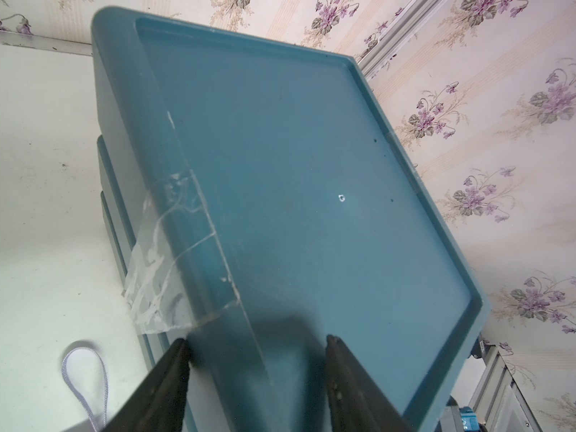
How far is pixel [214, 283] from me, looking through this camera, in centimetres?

7.4 cm

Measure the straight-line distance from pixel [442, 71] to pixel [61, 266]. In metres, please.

0.808 m

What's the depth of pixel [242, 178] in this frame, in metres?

0.105 m

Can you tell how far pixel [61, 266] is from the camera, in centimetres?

21.9 cm

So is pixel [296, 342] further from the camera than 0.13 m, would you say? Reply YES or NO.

NO

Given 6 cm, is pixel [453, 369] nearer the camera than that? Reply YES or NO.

NO

